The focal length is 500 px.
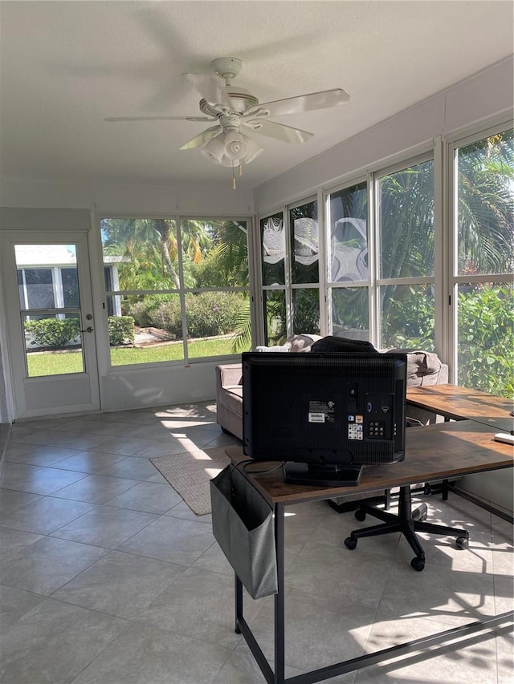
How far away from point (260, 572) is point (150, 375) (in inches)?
192

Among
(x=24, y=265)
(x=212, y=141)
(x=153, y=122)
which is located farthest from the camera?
(x=24, y=265)

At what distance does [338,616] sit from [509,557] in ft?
3.40

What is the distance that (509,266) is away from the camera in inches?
124

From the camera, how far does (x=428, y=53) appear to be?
288 cm

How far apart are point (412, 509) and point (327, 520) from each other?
0.54 meters

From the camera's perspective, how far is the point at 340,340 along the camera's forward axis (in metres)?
2.16

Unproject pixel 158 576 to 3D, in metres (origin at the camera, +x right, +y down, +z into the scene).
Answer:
(-0.50, 1.18, 2.50)

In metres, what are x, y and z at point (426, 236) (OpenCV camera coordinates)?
(1.31, -0.82, 3.84)

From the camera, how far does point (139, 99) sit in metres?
3.37

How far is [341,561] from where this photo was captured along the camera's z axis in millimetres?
2594

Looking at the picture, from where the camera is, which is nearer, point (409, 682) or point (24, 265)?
point (409, 682)

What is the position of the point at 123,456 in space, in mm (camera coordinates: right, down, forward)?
(-1184, 1017, 4391)

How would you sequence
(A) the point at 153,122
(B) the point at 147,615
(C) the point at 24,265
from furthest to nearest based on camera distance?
(C) the point at 24,265
(A) the point at 153,122
(B) the point at 147,615

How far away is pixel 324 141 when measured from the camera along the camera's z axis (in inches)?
181

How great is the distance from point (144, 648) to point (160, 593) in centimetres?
36

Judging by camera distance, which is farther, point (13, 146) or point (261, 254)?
point (261, 254)

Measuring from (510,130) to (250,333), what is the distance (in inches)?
171

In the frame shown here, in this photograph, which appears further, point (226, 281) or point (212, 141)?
point (226, 281)

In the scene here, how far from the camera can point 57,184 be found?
577 centimetres

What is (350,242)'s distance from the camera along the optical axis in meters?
4.80

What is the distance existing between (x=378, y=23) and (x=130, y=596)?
10.1 ft

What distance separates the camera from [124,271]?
6.18 metres
